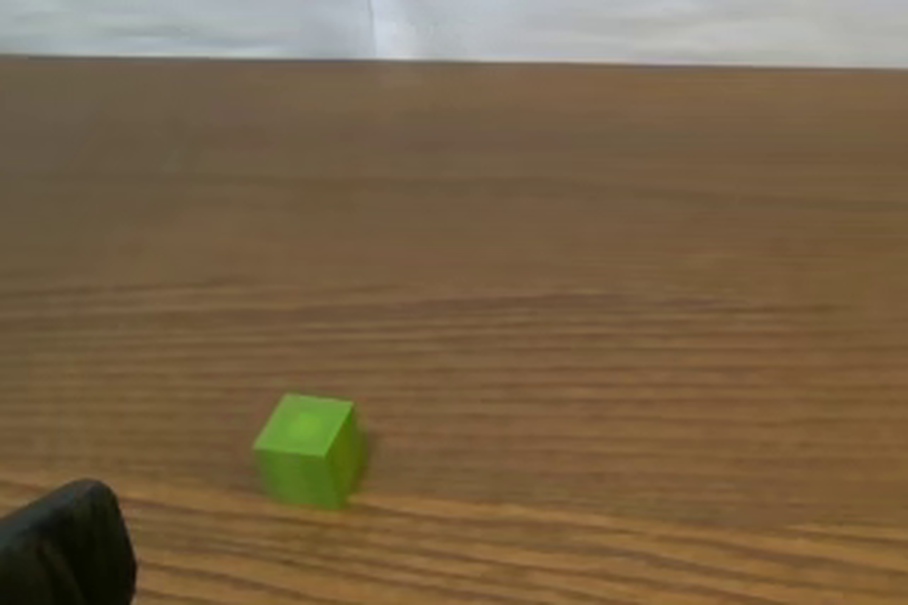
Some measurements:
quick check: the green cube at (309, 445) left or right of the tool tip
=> Left.
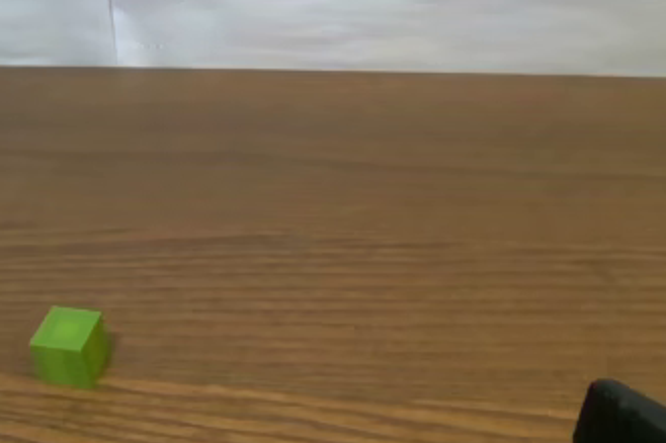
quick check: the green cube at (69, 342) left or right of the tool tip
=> Left.
